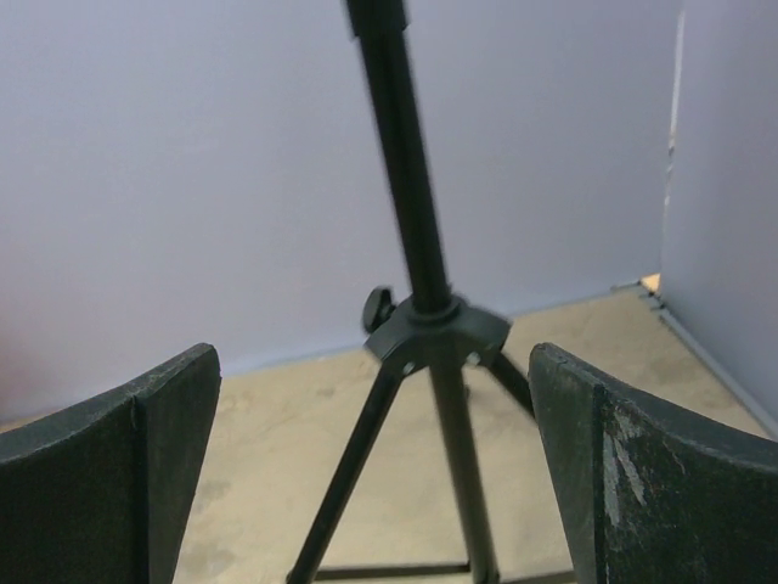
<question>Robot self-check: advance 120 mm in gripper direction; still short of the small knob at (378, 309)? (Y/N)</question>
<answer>N.</answer>
